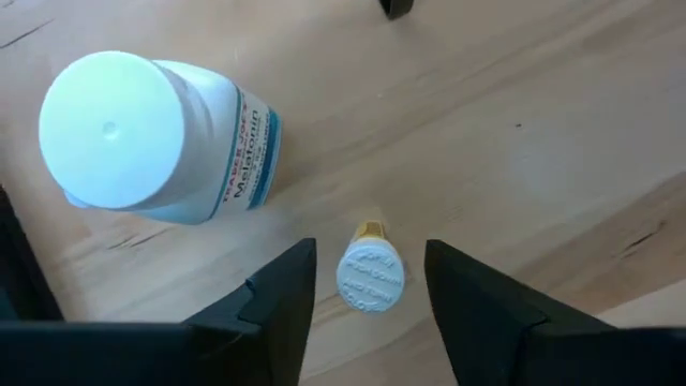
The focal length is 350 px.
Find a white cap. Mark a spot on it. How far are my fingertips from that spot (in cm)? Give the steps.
Where the fingertips would meet: pixel (377, 256), depth: about 11.0 cm
White cap: pixel (369, 276), depth: about 10.5 cm
Forward = object depth - fingertip depth = 10.5 - 11.0 = -0.5 cm
Right of the fingertips: about -0.3 cm
Down from the fingertips: about 0.5 cm
Straight-line distance = sqrt(forward^2 + right^2 + down^2) = sqrt((-0.5)^2 + (-0.3)^2 + 0.5^2) = 0.8 cm
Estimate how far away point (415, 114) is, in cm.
16.1
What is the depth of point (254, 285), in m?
0.07
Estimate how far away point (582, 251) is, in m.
0.16
